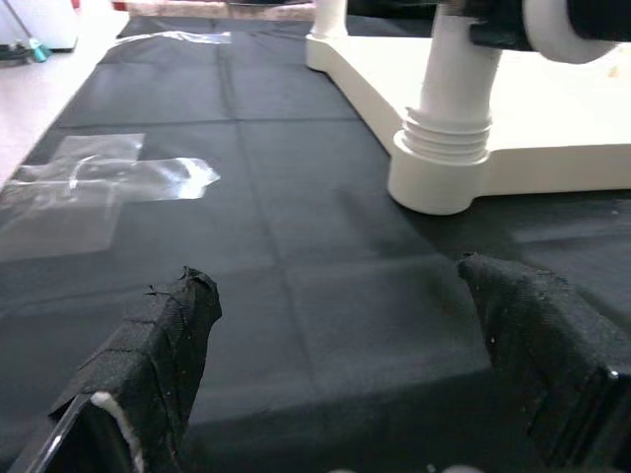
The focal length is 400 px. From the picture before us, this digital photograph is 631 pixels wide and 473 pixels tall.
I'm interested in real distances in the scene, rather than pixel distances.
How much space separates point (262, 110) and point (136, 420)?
1.130 ft

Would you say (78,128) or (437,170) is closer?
(437,170)

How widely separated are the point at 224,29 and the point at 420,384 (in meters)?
0.67

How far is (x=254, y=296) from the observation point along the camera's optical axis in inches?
7.42

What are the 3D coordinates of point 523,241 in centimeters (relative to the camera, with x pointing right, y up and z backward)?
(11.9, -0.3, -23.5)

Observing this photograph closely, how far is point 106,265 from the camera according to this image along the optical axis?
198mm

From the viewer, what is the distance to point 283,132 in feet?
1.11

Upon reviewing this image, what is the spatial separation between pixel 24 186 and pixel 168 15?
0.83 metres

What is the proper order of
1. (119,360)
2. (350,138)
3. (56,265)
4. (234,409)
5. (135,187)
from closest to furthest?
(119,360)
(234,409)
(56,265)
(135,187)
(350,138)

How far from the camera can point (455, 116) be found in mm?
212

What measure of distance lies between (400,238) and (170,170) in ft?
0.53

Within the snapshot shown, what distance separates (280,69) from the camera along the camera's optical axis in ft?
1.61

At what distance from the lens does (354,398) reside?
152 millimetres

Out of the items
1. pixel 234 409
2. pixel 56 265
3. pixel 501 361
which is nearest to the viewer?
pixel 501 361

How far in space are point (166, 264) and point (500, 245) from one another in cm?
18.4

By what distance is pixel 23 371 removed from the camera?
15.0 cm

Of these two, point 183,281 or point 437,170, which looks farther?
point 437,170

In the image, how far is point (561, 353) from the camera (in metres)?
0.07

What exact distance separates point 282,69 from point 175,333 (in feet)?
1.55

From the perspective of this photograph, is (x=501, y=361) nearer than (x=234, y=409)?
Yes

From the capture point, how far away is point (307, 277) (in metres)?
0.20

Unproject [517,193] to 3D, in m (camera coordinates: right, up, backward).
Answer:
(0.131, 0.030, -0.268)

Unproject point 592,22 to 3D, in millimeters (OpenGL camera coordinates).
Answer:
(92, 74, -136)
